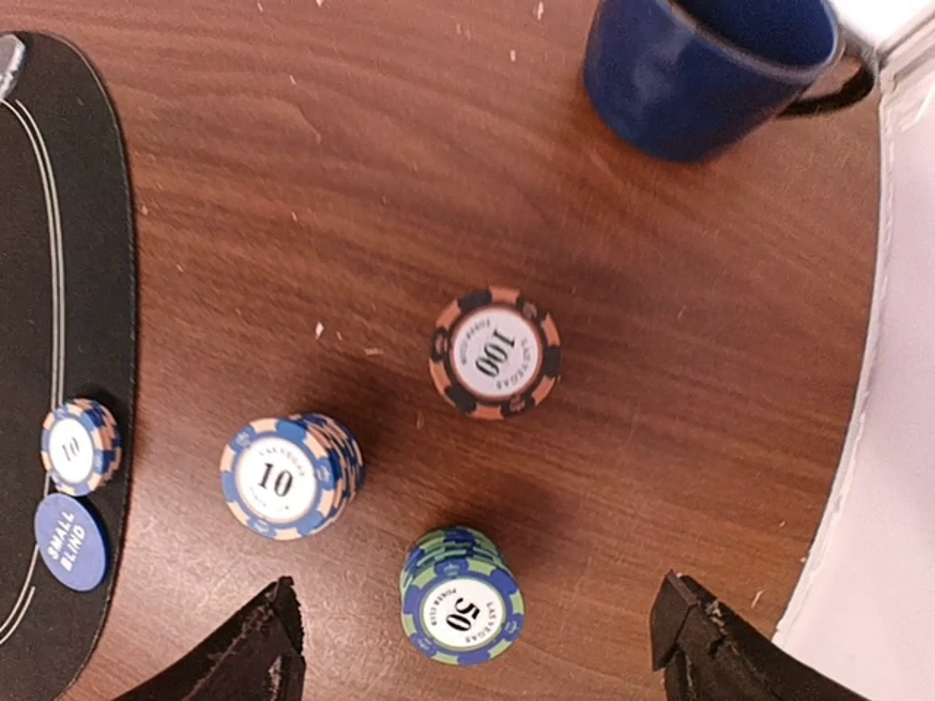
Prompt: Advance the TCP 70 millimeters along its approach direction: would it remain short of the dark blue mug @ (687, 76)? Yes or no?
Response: Yes

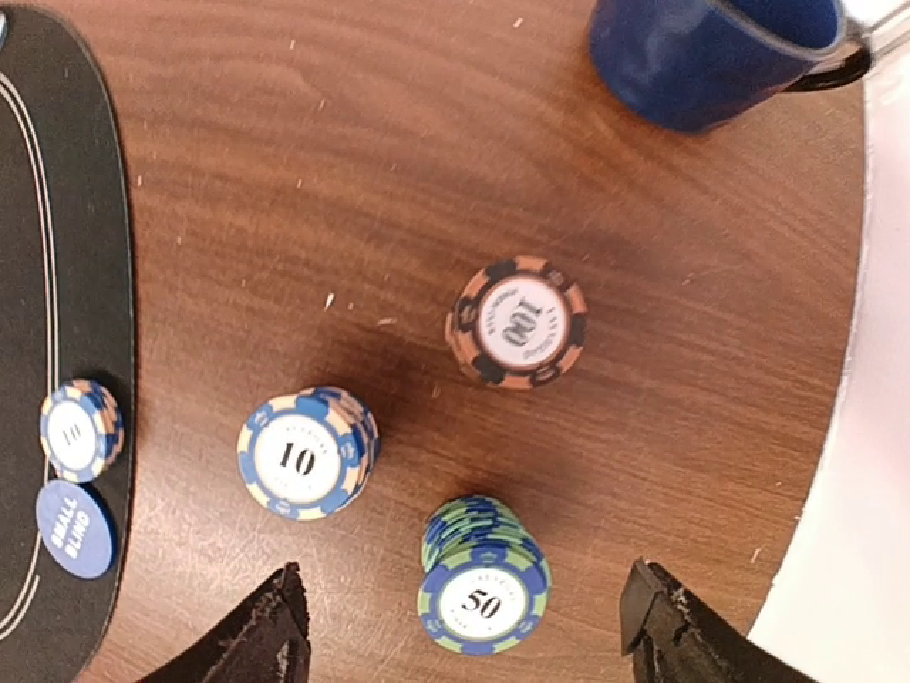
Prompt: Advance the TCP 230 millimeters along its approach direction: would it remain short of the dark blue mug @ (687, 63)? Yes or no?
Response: No

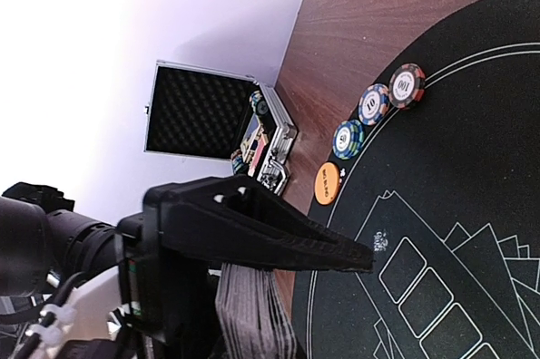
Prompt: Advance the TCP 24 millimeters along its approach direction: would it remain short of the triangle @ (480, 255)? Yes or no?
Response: Yes

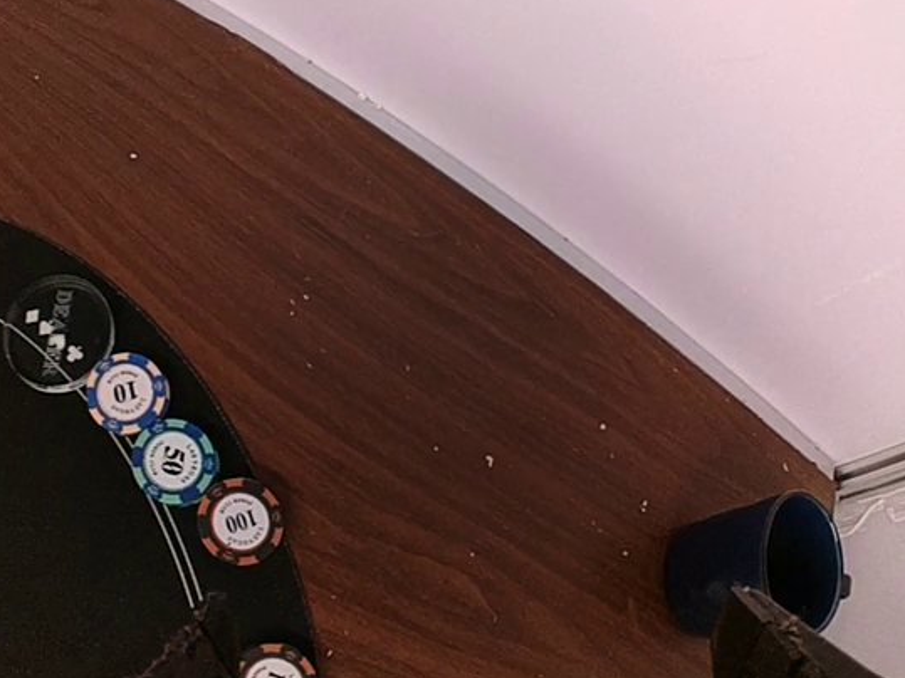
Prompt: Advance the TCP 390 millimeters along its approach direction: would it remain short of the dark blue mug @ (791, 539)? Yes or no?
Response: No

